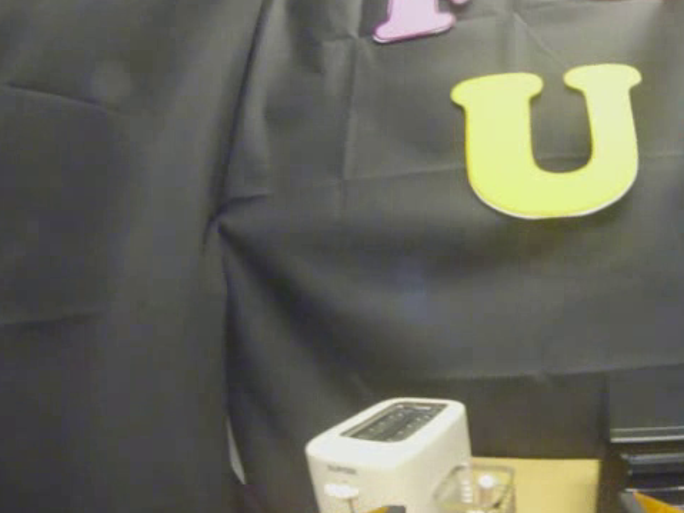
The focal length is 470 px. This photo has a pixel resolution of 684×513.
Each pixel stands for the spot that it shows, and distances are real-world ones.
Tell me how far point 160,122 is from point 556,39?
83.3 cm

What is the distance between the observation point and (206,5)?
102.5 centimetres

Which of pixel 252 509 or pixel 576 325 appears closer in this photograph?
pixel 576 325

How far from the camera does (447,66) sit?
0.886 m

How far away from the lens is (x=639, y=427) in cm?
30.7

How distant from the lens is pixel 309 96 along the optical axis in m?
1.012

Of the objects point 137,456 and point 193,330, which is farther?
point 193,330

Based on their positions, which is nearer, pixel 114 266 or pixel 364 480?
pixel 364 480

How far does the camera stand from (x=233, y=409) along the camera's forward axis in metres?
0.960

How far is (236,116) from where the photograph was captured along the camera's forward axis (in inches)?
40.38

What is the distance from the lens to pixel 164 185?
84.4cm

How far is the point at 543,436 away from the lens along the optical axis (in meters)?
0.670

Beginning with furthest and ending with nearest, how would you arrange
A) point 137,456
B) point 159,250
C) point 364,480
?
point 159,250 → point 137,456 → point 364,480

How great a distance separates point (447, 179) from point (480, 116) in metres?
0.161

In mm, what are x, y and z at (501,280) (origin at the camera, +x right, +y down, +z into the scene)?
(268, 46, 735)

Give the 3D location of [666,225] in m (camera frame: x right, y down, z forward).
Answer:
(0.522, -0.071, 0.611)

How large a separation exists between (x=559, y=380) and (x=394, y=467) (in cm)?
40.2

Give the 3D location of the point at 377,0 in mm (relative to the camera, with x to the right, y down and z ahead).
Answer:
(29, -772, 1053)

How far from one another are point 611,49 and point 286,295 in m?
0.868

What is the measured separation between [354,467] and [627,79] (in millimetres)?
864

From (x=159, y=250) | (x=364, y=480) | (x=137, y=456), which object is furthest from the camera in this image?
(x=159, y=250)

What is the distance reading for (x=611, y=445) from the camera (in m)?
0.302

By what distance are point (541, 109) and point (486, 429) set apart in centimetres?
68.5
